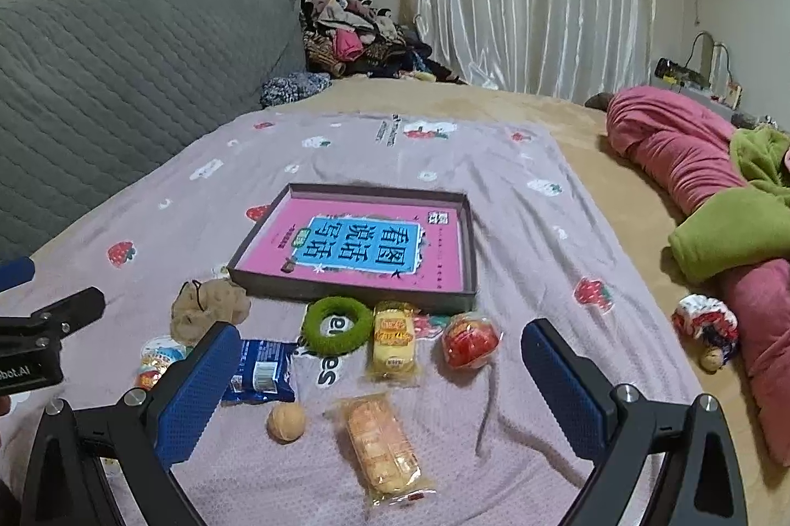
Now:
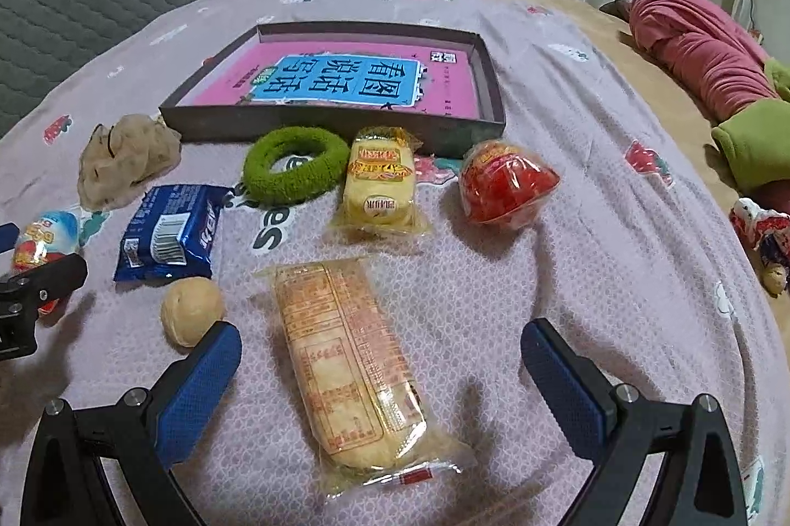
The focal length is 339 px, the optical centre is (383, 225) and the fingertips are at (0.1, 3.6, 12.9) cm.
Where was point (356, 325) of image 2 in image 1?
[385, 427]
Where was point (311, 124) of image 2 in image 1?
[345, 294]
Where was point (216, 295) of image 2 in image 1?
[303, 412]
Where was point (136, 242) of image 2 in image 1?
[241, 378]
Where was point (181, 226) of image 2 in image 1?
[273, 371]
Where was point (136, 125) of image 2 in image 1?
[221, 289]
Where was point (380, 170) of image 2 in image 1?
[394, 337]
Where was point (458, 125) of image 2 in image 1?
[445, 296]
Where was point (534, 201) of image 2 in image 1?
[484, 355]
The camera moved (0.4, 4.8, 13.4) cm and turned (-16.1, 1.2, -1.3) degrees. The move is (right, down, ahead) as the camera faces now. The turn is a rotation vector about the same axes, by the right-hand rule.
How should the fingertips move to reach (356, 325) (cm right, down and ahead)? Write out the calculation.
Match in image 1: (385, 427)
Lens distortion: significant, but it mostly cancels in the depth
With the camera's turn undone = (385, 427) rotated by (16.1, -1.2, 1.3) degrees = (375, 314)
Parallax in x = 375 − 356 = 19 px
Pixels from centre = 375 − 383 = -8 px
Depth = (focal length × move right − pixels from centre × move ahead) / parallax = (339 × 0.4 − (-8) × 13.4) / 19 = (135.6 − (-107.2)) / 19 = 242.8 / 19 = 12.8 cm
Right of the camera = (x − centre x) × depth / focal length = (356 − 383) × 12.8 / 339 = -1.0 cm
Down from the camera = (y − centre y) × depth / focal length = (325 − 225) × 12.8 / 339 = 3.8 cm
From the fingertips = (right, down, depth) − fingertips = (-1.0, 3.8, 12.8) − (0.1, 3.6, 12.9) = (-1.1, 0.2, -0.1) cm
Would the fingertips close on that exact spot? yes
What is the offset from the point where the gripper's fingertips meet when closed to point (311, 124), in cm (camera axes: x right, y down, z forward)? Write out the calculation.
Match in image 1: (345, 294)
Lens distortion: too large to triangulate
Estimated depth ≈ 24.3 cm
Right of the camera ≈ -5.4 cm
Down from the camera ≈ -7.7 cm
From the fingertips = (right, down, depth) − fingertips = (-5.4, -7.7, 24.3) − (0.1, 3.6, 12.9) = (-5.5, -11.3, 11.4) cm
Would the fingertips close on that exact spot? no
